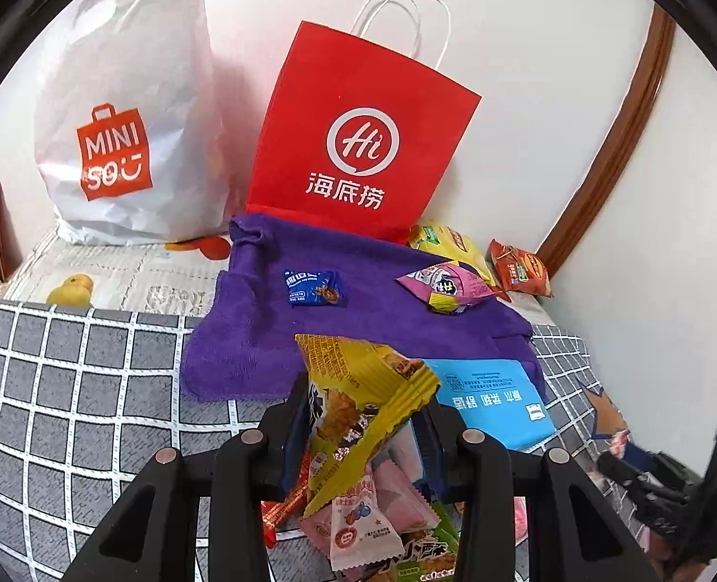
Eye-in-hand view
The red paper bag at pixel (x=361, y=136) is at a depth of 30.1 cm.
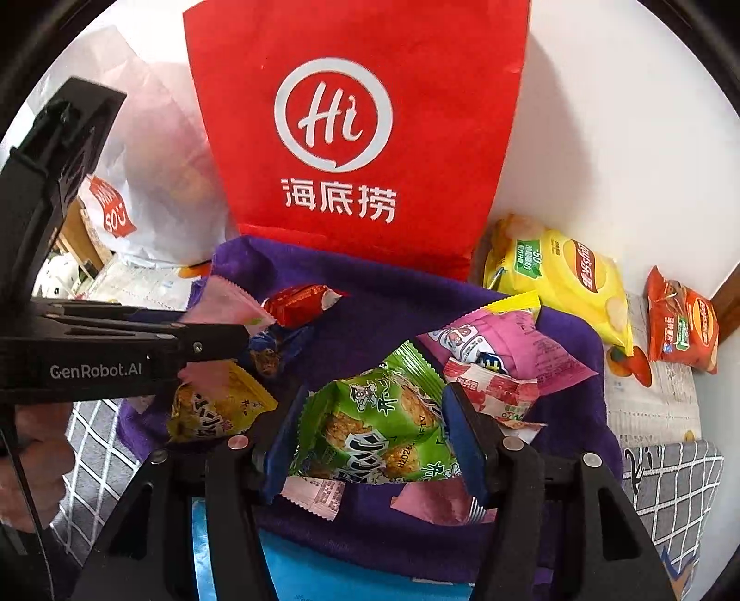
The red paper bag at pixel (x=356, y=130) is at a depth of 15.4 cm.
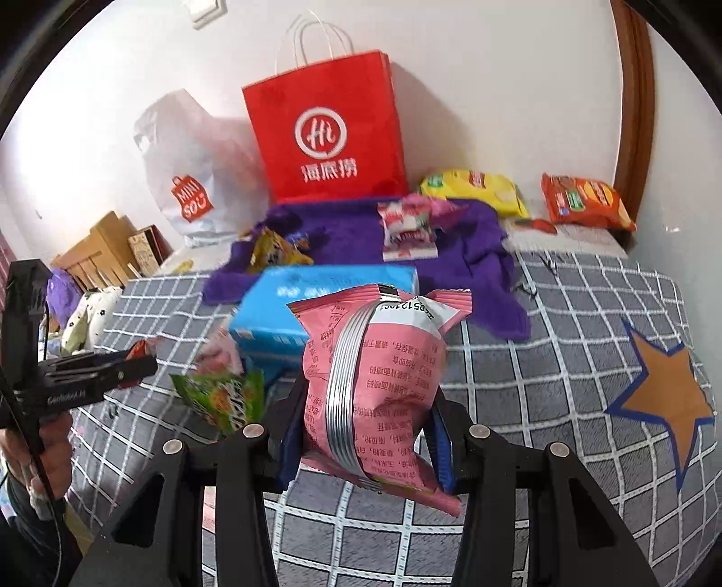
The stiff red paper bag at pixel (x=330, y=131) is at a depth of 35.8 cm.
